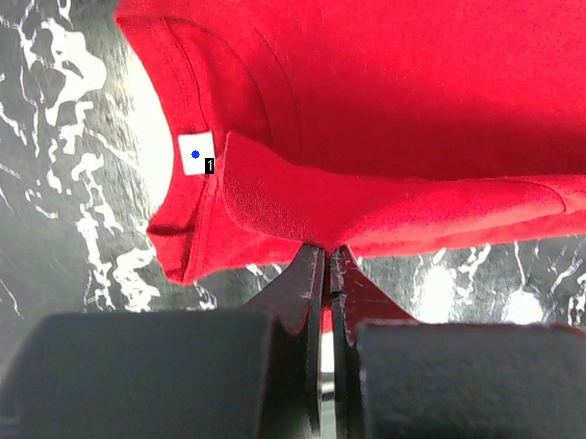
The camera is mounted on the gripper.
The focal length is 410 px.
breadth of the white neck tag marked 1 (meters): 0.021
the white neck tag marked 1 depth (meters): 0.260
